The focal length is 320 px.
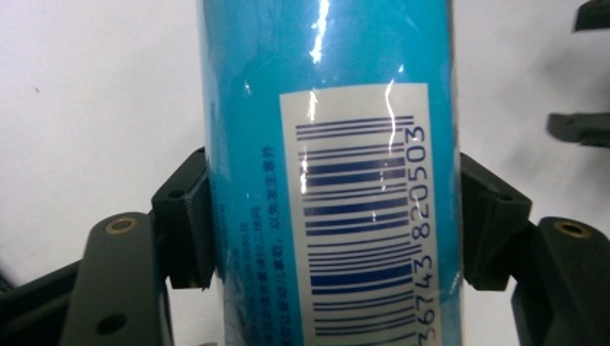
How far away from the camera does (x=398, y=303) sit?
63 mm

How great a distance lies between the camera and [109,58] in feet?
0.697

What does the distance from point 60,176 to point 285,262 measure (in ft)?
0.662

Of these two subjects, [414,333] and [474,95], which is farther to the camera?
[474,95]

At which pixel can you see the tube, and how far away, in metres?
[246,144], 0.064 metres

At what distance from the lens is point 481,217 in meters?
0.077

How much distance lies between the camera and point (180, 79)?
0.215m

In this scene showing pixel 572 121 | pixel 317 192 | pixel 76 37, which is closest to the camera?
pixel 317 192

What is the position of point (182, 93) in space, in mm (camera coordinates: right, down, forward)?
(-83, -54, 214)

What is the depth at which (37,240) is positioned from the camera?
0.624 feet

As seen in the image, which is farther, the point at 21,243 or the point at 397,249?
the point at 21,243

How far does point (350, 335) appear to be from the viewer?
0.207 feet

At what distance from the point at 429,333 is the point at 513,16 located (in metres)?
0.284

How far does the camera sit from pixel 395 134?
0.061 meters

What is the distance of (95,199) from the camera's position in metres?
0.197

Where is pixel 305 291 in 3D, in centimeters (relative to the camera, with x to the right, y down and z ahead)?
(0.0, 2.4, 6.3)

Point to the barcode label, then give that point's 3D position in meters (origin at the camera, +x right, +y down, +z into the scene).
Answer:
(358, 217), at (0.010, 0.008, 0.060)

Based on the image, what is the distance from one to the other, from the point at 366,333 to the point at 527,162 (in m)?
0.231
